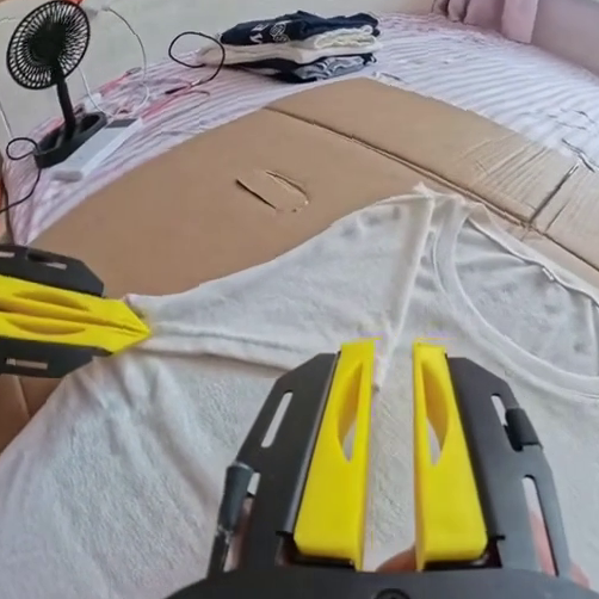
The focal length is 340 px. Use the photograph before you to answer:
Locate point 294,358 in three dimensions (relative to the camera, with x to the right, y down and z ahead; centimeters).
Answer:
(-0.5, 4.9, 28.4)

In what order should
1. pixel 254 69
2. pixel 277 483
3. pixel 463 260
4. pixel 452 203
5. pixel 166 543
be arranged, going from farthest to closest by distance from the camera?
pixel 254 69, pixel 452 203, pixel 463 260, pixel 166 543, pixel 277 483

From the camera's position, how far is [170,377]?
290mm

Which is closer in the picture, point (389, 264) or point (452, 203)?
point (389, 264)

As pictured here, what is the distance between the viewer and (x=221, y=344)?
0.302m

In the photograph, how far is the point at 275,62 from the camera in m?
0.833

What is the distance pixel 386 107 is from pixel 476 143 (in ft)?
0.699

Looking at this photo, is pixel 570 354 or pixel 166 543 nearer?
pixel 166 543

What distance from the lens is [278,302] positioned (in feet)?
1.063

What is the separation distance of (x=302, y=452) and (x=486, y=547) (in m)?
0.047

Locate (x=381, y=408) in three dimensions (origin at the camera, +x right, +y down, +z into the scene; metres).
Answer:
(0.061, 0.083, 0.244)

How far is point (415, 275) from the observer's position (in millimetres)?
328

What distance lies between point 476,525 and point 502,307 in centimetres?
29.7

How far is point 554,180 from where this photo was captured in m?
0.441

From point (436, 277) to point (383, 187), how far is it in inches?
7.19

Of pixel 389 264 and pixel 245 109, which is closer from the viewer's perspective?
pixel 389 264

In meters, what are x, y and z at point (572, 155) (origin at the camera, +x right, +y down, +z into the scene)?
(0.584, -0.358, 0.565)

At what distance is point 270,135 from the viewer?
0.590 m

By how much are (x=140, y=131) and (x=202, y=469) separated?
77.7cm

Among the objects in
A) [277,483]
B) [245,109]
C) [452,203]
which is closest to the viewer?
[277,483]

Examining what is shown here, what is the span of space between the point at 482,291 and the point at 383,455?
19.5 cm

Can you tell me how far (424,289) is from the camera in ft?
1.031

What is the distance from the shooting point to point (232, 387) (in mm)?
276
